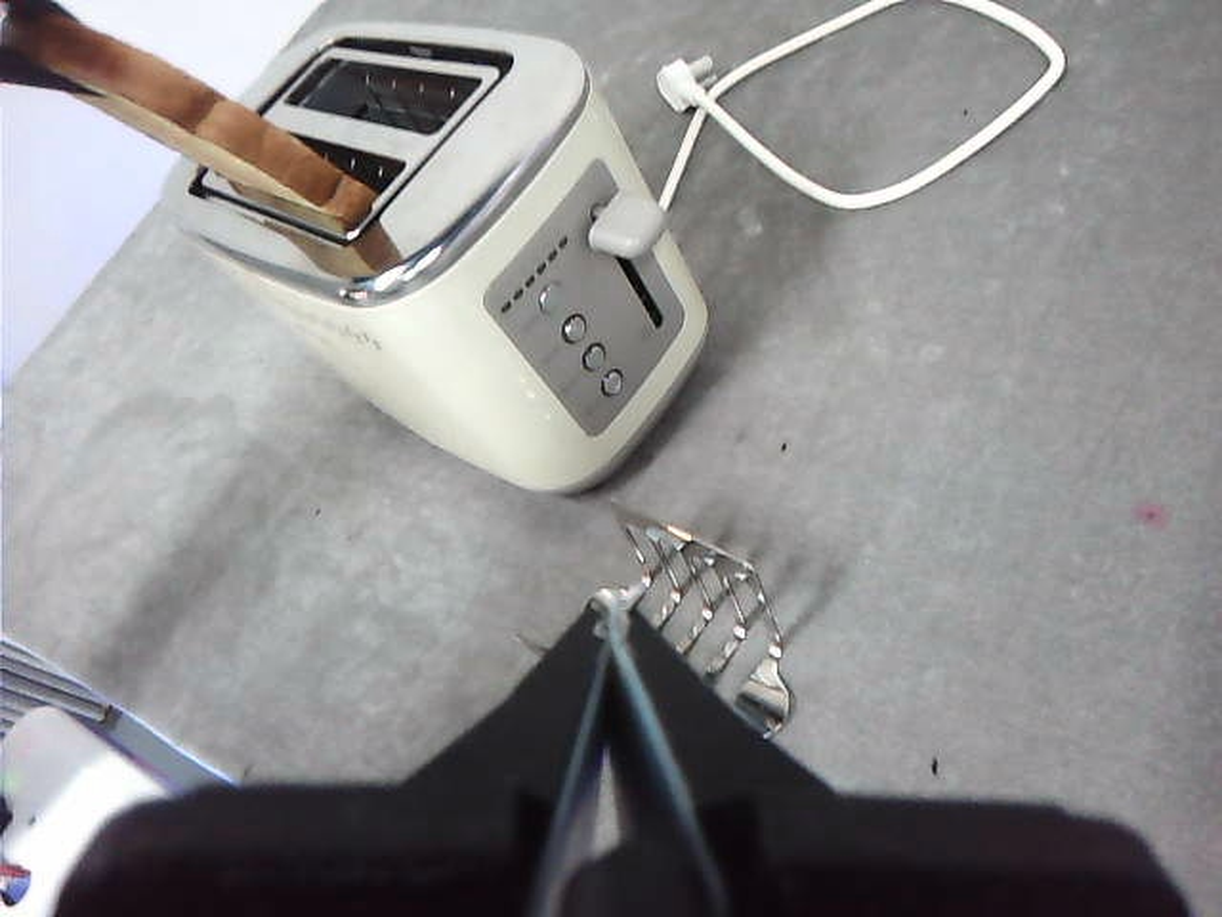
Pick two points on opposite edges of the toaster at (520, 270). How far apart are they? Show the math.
Physical span ≈ 28.9 cm
Edges: (282, 53), (666, 403)
Apparent span = √((666 − 282)² + (403 − 53)²) = 520 px
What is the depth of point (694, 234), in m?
0.54
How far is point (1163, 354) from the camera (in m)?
0.38
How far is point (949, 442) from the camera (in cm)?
39.9
